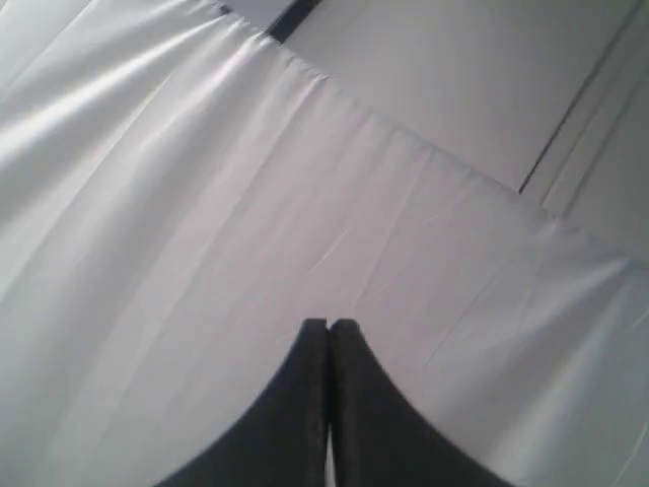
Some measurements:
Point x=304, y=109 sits 890 mm from the camera.
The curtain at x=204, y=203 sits 811 mm from the camera.
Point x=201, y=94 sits 854 mm from the camera.
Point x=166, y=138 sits 816 mm from the camera.
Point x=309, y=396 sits 82 mm from the camera.
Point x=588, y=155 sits 1079 mm from the camera.
